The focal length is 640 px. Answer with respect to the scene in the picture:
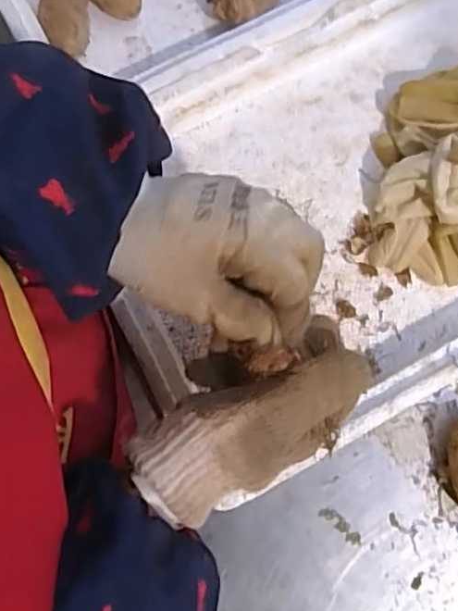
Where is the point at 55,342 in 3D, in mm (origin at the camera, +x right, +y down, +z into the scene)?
(-103, 19, 391)

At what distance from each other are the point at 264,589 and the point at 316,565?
41 millimetres

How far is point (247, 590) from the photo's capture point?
0.485 meters

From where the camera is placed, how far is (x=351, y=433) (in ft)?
1.460

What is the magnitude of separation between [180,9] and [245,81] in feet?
0.333

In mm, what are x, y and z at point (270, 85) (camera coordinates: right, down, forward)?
(36, -190, 523)

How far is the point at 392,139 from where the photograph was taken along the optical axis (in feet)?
1.635

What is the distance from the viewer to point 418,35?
1.716 ft

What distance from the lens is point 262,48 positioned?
1.617 feet

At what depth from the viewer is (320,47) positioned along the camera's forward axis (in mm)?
502

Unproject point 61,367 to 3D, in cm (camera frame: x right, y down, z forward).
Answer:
(-9.8, 3.4, 38.8)

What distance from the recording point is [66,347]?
394 millimetres

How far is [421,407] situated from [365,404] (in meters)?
0.072

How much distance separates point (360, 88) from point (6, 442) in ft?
1.334

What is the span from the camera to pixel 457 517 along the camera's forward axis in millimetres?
491

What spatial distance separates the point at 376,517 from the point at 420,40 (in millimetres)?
389

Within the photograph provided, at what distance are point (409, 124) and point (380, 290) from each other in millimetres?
134

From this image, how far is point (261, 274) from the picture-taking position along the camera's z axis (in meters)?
0.315
